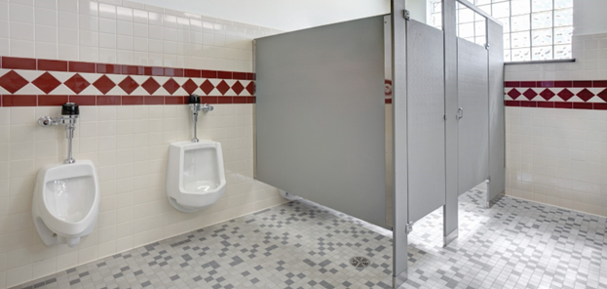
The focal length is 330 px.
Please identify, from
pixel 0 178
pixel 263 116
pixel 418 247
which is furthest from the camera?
pixel 263 116

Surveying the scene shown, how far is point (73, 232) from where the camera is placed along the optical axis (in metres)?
1.75

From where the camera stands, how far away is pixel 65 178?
1.92 metres

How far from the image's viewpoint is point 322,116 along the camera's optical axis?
7.41 feet

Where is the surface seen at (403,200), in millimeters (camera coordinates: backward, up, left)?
(-1881, -319, -571)

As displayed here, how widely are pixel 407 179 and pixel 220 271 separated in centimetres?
125

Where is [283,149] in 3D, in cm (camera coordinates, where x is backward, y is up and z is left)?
(-265, -4, 16)

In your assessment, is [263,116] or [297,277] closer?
[297,277]

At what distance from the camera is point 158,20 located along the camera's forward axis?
7.65ft

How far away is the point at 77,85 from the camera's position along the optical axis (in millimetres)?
2042

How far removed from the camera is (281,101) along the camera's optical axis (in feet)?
8.60

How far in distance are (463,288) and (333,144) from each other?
1.10 m

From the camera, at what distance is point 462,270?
6.52ft

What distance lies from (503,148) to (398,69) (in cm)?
213

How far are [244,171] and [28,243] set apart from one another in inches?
59.5

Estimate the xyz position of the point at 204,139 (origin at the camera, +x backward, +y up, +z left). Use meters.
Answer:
(-2.64, 0.04, 0.79)

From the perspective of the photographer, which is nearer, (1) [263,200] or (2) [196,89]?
(2) [196,89]

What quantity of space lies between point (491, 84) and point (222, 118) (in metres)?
2.39

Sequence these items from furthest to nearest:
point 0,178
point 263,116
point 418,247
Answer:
point 263,116, point 418,247, point 0,178

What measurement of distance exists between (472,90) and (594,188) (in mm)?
1468

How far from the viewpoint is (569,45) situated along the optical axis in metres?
3.08

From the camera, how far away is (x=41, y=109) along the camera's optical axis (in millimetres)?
1935

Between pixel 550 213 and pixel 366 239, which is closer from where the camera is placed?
pixel 366 239
